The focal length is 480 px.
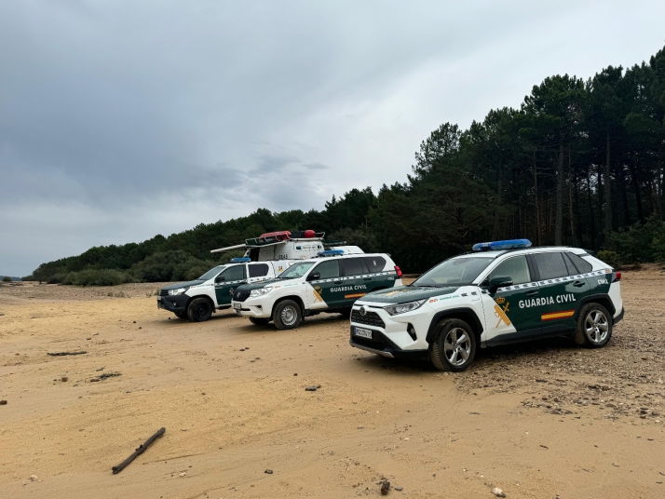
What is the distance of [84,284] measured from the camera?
40938 millimetres

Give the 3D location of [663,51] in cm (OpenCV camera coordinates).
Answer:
(2184, -1306, 3155)

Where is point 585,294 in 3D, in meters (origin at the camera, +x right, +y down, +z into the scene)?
(4.01, 0.72, 7.58)

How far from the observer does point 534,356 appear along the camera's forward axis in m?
7.37

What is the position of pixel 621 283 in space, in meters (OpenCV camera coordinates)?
(12.50, 1.47, 20.67)

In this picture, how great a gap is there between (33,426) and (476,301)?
5.59m

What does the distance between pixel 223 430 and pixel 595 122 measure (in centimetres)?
3813

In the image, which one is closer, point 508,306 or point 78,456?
point 78,456

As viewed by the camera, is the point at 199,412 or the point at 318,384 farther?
the point at 318,384

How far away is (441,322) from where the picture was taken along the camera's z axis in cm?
644

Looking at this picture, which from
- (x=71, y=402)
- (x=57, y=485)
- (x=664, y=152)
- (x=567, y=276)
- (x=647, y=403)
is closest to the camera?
(x=57, y=485)

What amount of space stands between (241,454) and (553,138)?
38374mm

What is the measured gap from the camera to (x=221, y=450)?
4262 millimetres

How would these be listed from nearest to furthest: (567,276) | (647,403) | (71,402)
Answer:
(647,403) → (71,402) → (567,276)

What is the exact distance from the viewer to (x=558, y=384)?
18.9 feet

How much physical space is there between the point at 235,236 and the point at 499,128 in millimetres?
38500

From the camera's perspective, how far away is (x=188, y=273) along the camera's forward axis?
140 feet

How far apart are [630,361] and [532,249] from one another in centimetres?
205

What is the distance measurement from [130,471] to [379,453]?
2061 millimetres

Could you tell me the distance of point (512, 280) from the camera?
7.00 metres

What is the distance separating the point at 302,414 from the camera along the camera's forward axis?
16.8ft

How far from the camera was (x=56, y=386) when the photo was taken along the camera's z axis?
705 cm

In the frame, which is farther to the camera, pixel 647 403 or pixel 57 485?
pixel 647 403
